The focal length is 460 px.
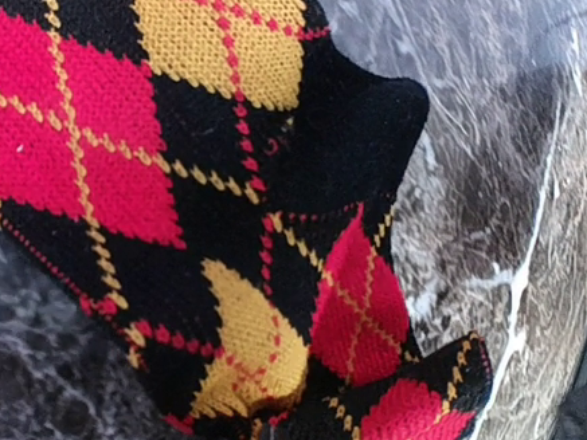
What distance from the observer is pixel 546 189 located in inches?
7.58

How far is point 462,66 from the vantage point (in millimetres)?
149

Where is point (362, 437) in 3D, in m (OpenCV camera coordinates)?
(0.015, 0.046, 0.089)

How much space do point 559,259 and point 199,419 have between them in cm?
19.5

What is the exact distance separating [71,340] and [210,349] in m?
0.026

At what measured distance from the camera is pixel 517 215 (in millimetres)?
174

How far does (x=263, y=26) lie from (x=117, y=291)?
0.056 metres

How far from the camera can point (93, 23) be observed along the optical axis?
69 millimetres

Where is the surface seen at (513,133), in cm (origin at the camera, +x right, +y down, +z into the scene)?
(9.0, -3.4, 17.2)

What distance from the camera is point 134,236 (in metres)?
0.077

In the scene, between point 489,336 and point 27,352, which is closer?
point 27,352

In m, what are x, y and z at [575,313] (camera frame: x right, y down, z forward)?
(0.162, 0.053, 0.228)

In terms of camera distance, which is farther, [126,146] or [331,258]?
[331,258]

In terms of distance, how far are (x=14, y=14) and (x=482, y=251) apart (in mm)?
157

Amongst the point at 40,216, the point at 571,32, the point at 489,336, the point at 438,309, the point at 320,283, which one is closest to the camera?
the point at 40,216

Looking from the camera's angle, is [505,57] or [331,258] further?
[505,57]

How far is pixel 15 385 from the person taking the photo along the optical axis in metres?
0.071

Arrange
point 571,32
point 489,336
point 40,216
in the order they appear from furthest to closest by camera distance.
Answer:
point 571,32 → point 489,336 → point 40,216

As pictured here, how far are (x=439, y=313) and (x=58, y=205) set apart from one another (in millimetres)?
118

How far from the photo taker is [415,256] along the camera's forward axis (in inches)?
5.28

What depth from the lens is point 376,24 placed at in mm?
123

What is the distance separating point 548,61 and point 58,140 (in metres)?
0.223

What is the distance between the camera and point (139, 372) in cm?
8.1
